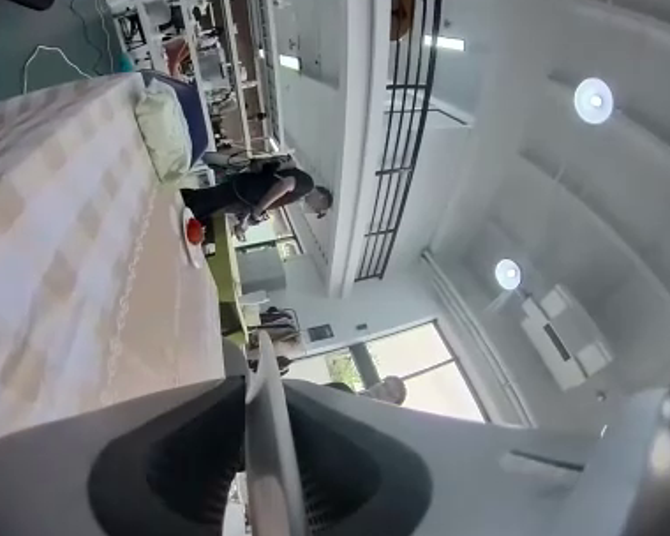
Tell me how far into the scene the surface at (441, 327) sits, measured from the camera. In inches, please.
Roughly 210.4 inches.
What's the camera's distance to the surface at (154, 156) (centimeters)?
Roughly 34.7 centimeters.
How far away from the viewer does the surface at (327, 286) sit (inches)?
Roughly 212.7 inches.
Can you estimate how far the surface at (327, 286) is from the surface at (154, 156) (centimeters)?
Roughly 508.8 centimeters.
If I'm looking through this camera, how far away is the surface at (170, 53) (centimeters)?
Roughly 211.8 centimeters.
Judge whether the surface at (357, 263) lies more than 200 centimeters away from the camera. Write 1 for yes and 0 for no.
1
